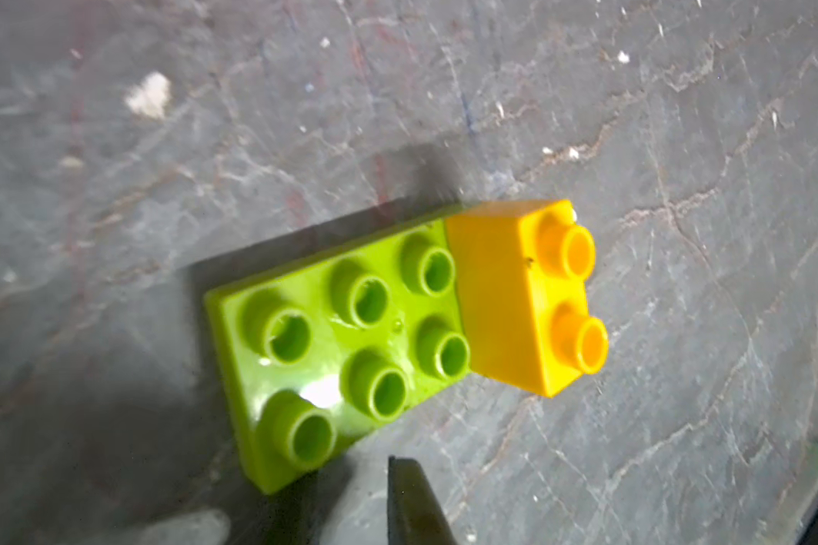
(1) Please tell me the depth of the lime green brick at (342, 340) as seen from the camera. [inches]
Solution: ~3.5 in.
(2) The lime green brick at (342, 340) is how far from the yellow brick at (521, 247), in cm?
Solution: ~3.5 cm.
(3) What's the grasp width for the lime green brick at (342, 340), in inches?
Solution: ~1.2 in.
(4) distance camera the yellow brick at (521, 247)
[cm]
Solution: ~9.1 cm.
